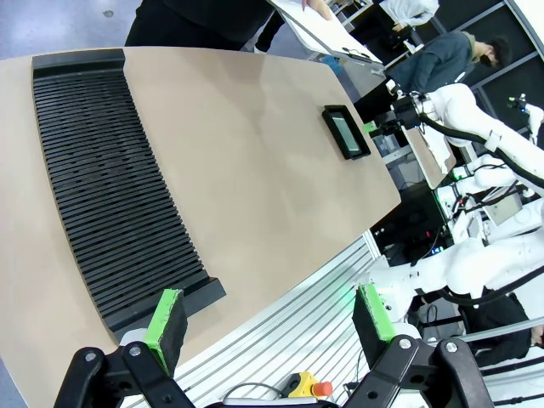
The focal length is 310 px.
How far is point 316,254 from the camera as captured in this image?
0.681 meters

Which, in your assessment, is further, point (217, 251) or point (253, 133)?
point (253, 133)

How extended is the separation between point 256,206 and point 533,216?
3896 millimetres

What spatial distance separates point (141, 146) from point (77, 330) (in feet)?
0.987

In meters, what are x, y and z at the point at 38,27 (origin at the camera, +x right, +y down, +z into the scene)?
(-1.332, -1.034, 1.163)

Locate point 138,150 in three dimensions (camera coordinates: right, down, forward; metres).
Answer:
(-0.217, -0.095, 0.465)

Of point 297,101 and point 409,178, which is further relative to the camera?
point 409,178

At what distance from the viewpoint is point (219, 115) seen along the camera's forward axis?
640 mm

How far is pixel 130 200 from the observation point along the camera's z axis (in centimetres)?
42.9

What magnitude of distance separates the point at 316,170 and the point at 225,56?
0.383 m

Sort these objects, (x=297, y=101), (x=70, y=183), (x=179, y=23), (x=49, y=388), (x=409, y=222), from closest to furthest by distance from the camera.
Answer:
(x=49, y=388) → (x=70, y=183) → (x=179, y=23) → (x=297, y=101) → (x=409, y=222)

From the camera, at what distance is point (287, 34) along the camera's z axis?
271.0 centimetres

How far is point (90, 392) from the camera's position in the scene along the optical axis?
0.077 metres

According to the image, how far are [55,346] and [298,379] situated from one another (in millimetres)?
553

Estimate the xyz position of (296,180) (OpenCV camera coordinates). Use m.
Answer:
(0.058, -0.066, 0.724)

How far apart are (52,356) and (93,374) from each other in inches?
13.11

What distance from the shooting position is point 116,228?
40.0 centimetres

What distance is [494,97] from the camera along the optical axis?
3.410 metres

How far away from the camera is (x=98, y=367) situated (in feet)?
0.277

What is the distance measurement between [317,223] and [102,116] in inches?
20.22

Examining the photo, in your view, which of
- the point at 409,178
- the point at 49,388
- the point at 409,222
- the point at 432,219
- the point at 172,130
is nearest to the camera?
the point at 49,388

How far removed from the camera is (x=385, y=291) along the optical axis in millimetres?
968

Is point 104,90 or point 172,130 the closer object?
point 104,90
